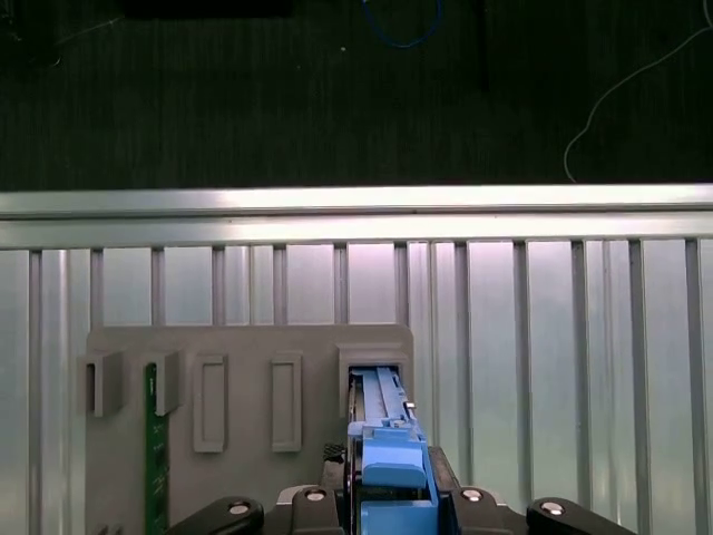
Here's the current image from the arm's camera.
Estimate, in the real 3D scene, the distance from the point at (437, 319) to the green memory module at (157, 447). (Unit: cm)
18.9cm
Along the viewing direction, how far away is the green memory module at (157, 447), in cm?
26.1cm
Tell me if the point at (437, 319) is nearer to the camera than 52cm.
Yes
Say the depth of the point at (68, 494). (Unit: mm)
281mm
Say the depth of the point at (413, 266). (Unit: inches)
11.5in
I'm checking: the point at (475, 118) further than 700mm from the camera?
Yes
